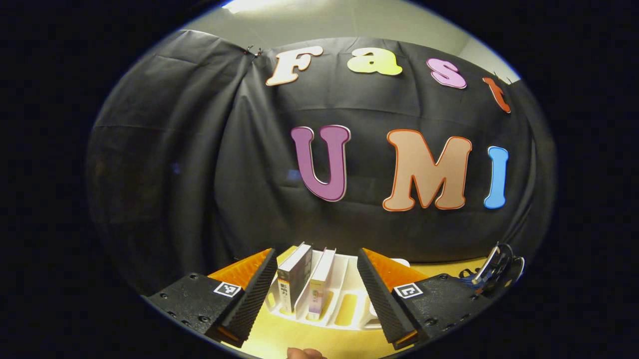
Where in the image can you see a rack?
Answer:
(344, 294)
